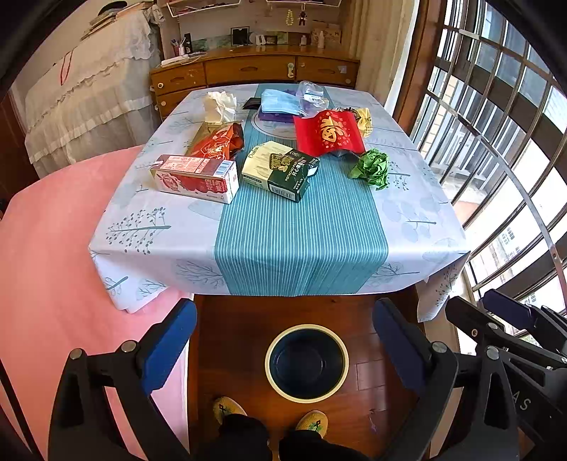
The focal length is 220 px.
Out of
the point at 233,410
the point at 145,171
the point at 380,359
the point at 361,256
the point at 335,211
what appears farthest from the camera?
the point at 380,359

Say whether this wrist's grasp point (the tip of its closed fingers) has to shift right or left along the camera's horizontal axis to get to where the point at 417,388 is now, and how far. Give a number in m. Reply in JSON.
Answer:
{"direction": "right", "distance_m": 0.052}

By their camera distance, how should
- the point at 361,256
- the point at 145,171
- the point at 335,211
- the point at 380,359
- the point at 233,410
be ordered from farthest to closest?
the point at 380,359 > the point at 233,410 > the point at 145,171 > the point at 335,211 > the point at 361,256

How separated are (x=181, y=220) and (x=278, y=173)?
152 millimetres

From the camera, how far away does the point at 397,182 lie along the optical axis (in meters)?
0.344

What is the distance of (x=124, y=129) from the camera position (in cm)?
95.7

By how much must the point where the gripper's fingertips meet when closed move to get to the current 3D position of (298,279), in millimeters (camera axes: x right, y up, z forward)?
(23, -24, 183)

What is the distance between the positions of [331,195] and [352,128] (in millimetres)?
154

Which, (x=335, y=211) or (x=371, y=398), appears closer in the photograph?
(x=335, y=211)

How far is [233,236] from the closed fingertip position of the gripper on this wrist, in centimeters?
16.1

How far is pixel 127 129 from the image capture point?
96.1cm

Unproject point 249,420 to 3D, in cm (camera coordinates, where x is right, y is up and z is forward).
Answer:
(-11.2, -61.3, 54.7)

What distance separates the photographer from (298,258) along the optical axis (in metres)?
0.265

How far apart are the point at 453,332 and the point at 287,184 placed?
728 millimetres

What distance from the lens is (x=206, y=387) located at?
2.188 ft

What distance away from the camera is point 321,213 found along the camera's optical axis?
0.298m

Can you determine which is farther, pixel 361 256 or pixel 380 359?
pixel 380 359

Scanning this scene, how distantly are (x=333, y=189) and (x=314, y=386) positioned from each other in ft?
2.257

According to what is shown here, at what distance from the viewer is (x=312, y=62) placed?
847 millimetres

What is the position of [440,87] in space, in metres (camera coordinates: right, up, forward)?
(0.741, 0.714, 0.626)

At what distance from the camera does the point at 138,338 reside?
320mm

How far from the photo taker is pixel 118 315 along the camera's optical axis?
0.323 m

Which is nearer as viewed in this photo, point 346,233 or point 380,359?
point 346,233

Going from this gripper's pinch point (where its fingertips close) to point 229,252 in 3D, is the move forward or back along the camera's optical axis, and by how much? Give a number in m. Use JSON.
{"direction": "forward", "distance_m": 0.131}

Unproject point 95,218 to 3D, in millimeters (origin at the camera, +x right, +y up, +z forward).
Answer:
(-525, 57, 444)

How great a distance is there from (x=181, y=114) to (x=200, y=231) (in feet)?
1.398

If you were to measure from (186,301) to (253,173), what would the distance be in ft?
0.767
